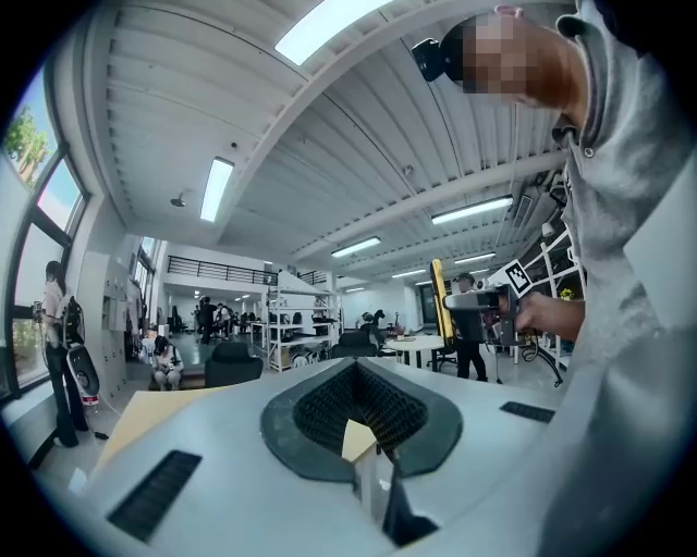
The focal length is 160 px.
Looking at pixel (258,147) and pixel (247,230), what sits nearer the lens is pixel (258,147).
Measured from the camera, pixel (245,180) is 1.49 metres away.
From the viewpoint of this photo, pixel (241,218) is 2.43 metres away.
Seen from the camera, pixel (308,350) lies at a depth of 3.55 metres.
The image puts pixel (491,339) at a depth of 0.25 metres.
